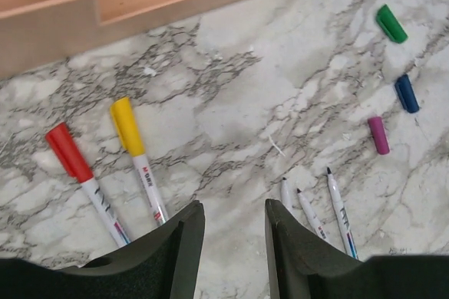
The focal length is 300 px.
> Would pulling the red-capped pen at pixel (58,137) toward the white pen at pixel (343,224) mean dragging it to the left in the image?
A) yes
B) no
B)
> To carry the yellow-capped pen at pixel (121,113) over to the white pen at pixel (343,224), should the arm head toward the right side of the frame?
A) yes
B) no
A)
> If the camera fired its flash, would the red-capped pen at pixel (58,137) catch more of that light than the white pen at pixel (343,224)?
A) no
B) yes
B)
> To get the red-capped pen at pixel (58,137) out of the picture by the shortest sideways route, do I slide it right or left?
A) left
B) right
A)
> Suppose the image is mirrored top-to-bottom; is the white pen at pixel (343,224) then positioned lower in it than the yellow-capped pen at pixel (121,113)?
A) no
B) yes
A)
